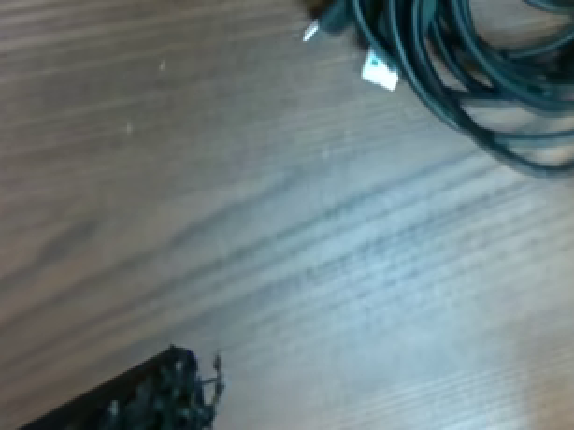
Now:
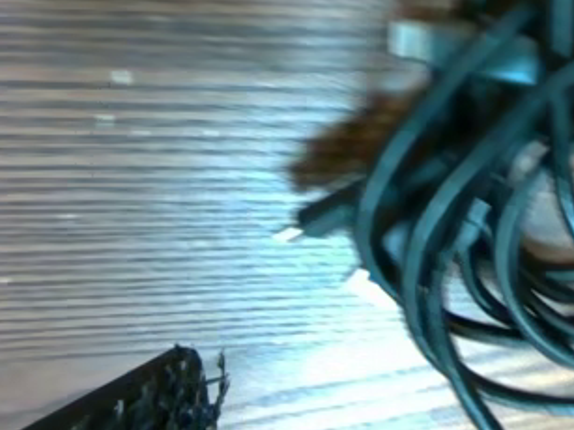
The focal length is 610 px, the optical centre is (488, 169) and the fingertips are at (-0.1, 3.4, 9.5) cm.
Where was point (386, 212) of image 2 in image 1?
out of view
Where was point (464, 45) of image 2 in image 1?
out of view
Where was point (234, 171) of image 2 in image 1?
[267, 9]
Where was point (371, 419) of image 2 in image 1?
[413, 222]
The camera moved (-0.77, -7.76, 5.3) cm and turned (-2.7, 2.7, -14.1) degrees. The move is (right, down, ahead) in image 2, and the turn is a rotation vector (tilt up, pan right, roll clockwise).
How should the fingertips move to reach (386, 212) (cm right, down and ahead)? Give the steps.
In image 1: out of view, so can't triangulate
Depth ≈ 12.1 cm
Right of the camera = (x - centre x) × depth / focal length = (386 - 488) × 12.1 / 610 = -2.0 cm
Down from the camera = (y - centre y) × depth / focal length = (212 - 169) × 12.1 / 610 = 0.9 cm
Offset = (right, down, depth) - fingertips = (-2.0, 0.9, 12.1) - (-0.1, 3.4, 9.5) = (-1.9, -2.5, 2.6) cm
Between the fingers? no
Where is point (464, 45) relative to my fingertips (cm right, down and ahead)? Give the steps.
In image 1: out of view, so can't triangulate
Depth ≈ 10.9 cm
Right of the camera = (x - centre x) × depth / focal length = (464 - 488) × 10.9 / 610 = -0.4 cm
Down from the camera = (y - centre y) × depth / focal length = (45 - 169) × 10.9 / 610 = -2.2 cm
Offset = (right, down, depth) - fingertips = (-0.4, -2.2, 10.9) - (-0.1, 3.4, 9.5) = (-0.3, -5.6, 1.4) cm
Between the fingers? no
